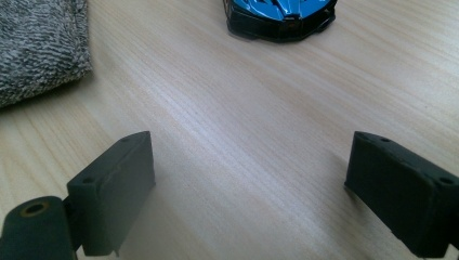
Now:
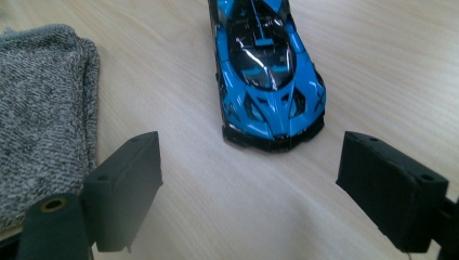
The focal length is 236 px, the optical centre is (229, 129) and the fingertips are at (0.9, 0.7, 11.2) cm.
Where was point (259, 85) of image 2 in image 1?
out of view
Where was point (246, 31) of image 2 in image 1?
out of view
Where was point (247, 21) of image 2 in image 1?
out of view
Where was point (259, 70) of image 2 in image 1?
out of view
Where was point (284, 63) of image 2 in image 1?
out of view
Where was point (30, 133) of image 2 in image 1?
[10, 17]
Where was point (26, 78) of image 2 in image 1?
out of view
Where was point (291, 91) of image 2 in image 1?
out of view
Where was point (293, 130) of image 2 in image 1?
[305, 12]
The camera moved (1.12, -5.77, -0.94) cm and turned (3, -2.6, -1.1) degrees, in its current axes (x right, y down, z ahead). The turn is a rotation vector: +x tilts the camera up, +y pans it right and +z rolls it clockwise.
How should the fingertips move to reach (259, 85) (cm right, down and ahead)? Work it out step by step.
Same point in image 1: out of view, so can't triangulate
Depth ≈ 15.3 cm
Right of the camera = (x - centre x) * depth / focal length = (259 - 229) * 15.3 / 236 = 1.9 cm
Down from the camera = (y - centre y) * depth / focal length = (85 - 129) * 15.3 / 236 = -2.9 cm
Offset = (right, down, depth) - fingertips = (1.9, -2.9, 15.3) - (0.9, 0.7, 11.2) = (1.0, -3.6, 4.1) cm
Between the fingers? no
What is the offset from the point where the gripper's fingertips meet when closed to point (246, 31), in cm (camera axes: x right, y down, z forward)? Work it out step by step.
Same point in image 1: out of view, so can't triangulate
Depth ≈ 17.2 cm
Right of the camera = (x - centre x) * depth / focal length = (246 - 229) * 17.2 / 236 = 1.2 cm
Down from the camera = (y - centre y) * depth / focal length = (31 - 129) * 17.2 / 236 = -7.1 cm
Offset = (right, down, depth) - fingertips = (1.2, -7.1, 17.2) - (0.9, 0.7, 11.2) = (0.3, -7.8, 6.0) cm
Between the fingers? no
